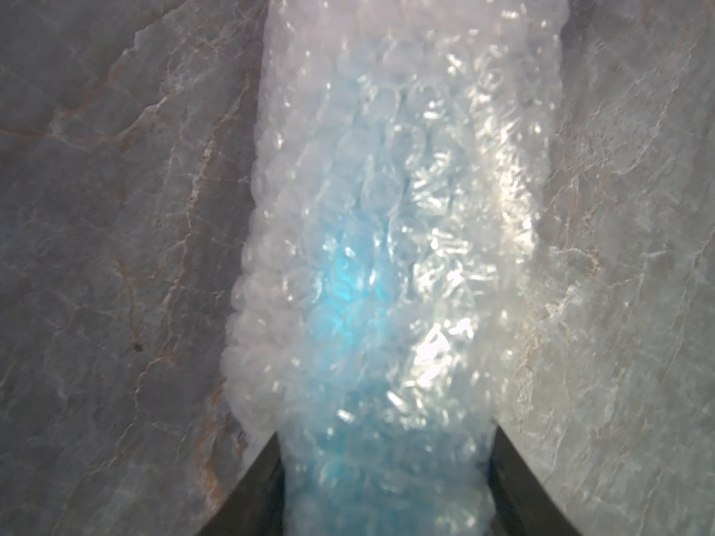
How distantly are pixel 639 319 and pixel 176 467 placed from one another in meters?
0.212

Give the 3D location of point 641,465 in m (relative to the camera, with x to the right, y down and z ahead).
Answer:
(0.138, 0.090, 0.137)

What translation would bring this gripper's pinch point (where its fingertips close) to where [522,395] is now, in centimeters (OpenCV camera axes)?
(6.8, 0.5, 3.6)

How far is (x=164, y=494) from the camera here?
119 mm

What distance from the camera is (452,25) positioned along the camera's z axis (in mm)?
60

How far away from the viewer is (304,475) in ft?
0.243

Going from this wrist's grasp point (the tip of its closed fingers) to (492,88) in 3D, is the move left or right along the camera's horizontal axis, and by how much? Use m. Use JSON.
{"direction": "right", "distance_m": 0.022}

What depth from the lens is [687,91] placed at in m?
0.143

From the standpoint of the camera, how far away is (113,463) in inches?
4.65

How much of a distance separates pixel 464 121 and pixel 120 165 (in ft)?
0.416

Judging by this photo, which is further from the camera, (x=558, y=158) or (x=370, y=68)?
(x=558, y=158)

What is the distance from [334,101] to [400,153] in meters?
0.017

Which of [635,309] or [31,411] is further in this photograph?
[635,309]

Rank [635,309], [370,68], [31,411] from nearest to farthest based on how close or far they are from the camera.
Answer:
[370,68], [31,411], [635,309]

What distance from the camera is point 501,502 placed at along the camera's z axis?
0.059 meters

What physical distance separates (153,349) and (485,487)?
0.120 metres

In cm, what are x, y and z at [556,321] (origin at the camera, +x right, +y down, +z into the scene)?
(9.3, 2.3, 13.4)

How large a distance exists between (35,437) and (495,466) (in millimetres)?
155

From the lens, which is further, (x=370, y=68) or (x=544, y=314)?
(x=544, y=314)

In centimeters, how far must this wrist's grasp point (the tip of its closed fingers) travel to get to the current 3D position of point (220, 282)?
7.9

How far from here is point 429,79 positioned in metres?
0.060

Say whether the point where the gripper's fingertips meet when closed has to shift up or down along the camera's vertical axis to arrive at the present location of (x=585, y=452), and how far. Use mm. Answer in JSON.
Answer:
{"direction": "down", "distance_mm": 32}

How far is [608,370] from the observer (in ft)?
0.446

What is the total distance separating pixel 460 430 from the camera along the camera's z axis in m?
0.063

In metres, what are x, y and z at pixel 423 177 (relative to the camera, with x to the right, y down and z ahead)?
(0.014, -0.017, 0.060)

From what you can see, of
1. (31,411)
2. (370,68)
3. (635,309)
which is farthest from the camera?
(635,309)

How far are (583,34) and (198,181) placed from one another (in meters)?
0.188
